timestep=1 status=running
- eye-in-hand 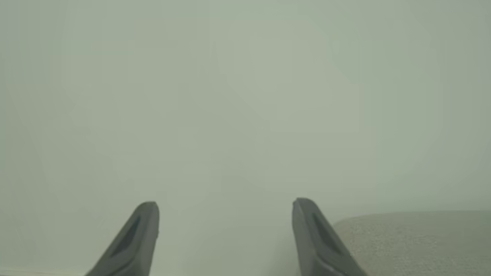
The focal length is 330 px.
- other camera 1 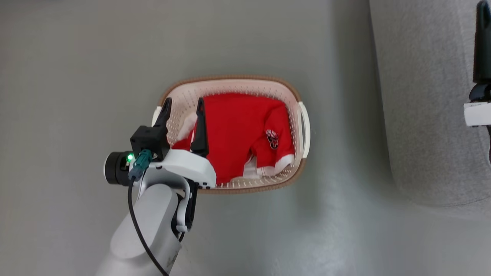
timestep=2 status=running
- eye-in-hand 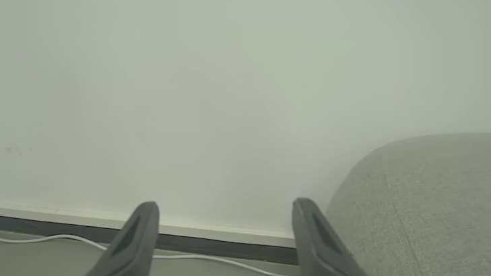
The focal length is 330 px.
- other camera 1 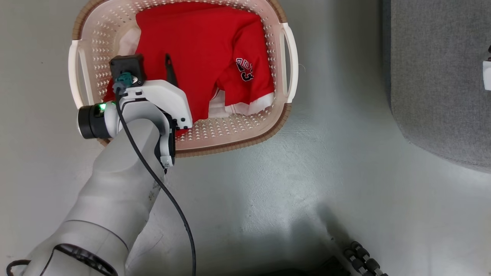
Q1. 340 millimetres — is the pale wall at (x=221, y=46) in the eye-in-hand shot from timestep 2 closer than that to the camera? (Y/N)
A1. N.

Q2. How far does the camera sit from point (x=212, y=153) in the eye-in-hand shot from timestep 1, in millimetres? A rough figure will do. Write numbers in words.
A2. Five hundred sixty-seven millimetres.

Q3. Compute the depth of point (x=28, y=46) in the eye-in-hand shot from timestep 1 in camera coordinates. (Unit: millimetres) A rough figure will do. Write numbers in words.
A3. Five hundred twenty-two millimetres.

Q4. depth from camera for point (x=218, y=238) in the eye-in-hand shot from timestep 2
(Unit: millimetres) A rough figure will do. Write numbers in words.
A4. Six hundred thirty-one millimetres.

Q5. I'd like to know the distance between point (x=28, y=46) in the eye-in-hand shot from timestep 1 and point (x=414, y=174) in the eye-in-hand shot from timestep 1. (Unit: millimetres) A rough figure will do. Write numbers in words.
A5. Six hundred fifty-three millimetres.

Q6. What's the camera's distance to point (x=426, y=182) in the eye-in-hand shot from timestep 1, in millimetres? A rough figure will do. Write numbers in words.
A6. Five hundred fifty-eight millimetres.

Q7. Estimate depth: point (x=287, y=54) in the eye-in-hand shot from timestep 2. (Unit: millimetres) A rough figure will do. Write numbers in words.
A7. Four hundred seventy millimetres.

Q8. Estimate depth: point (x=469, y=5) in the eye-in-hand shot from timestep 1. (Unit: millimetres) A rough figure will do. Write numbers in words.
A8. Four hundred fifty-nine millimetres.

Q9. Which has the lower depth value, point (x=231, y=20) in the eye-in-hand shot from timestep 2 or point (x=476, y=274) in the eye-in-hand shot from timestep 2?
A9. Point (x=476, y=274) in the eye-in-hand shot from timestep 2.

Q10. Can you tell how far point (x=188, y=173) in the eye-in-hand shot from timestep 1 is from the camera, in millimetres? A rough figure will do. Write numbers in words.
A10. Five hundred eighty-four millimetres.

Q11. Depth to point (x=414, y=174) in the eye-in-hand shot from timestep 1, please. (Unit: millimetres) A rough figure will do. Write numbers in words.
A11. Five hundred fifty-five millimetres.

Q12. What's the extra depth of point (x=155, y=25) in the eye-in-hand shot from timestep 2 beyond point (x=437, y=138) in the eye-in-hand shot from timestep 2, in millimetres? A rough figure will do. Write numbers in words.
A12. One hundred thirty-four millimetres.

